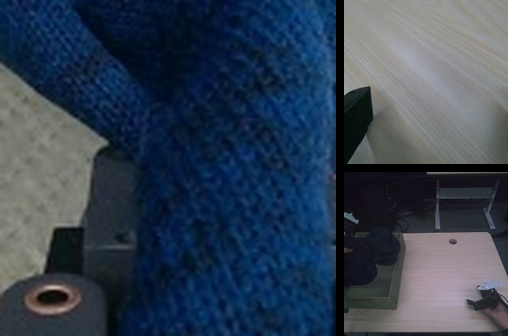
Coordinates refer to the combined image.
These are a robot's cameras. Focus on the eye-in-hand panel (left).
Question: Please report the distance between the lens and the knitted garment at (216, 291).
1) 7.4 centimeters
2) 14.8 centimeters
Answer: 1) 7.4 centimeters

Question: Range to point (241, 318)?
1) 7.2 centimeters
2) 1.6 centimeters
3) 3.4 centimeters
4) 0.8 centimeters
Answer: 1) 7.2 centimeters

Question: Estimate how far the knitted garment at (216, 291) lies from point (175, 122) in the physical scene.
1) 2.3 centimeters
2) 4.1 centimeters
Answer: 1) 2.3 centimeters

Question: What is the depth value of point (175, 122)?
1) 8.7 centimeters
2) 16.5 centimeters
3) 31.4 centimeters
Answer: 1) 8.7 centimeters

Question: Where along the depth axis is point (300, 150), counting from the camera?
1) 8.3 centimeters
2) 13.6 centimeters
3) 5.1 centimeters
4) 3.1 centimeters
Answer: 1) 8.3 centimeters

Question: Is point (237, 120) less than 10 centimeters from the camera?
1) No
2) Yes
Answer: 2) Yes

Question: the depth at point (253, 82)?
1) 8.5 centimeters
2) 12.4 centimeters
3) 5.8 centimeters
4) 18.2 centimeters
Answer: 1) 8.5 centimeters

